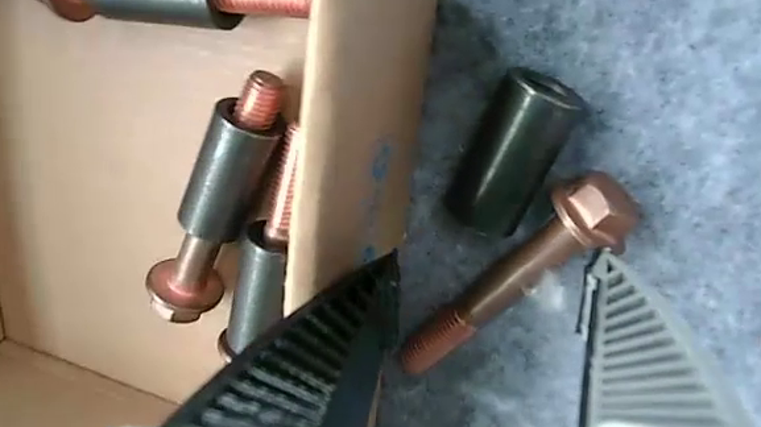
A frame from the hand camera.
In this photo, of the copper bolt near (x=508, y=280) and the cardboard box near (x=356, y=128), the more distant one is the copper bolt.
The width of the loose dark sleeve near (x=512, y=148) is 1.8 centimetres.
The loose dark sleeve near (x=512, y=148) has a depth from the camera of 12.2 centimetres.
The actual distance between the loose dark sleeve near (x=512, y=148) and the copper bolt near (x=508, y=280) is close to 3.4 centimetres.
